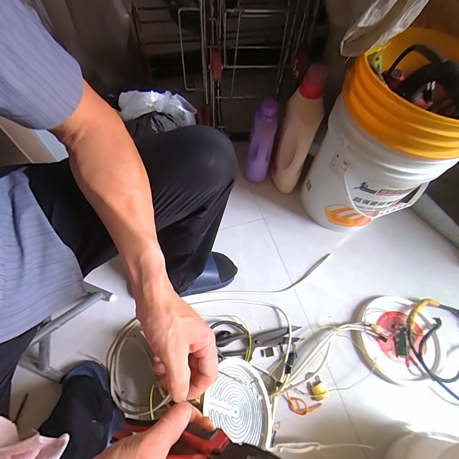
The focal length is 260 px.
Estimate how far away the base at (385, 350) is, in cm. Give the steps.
Endpoints: (398, 296), (398, 385)
Actual span ≈ 24.2 cm
Apparent span = 385 - 296 = 89 px
Depth = focal length · actual span / apparent span = 260 · 24.2 / 89 = 70.7 cm
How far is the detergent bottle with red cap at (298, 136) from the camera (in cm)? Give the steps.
Endpoints: (317, 63), (282, 193)
Actual span ≈ 41.8 cm
Apparent span = √((317 - 282)² + (193 - 63)²) = 135 px
Depth = focal length · actual span / apparent span = 260 · 41.8 / 135 = 80.5 cm
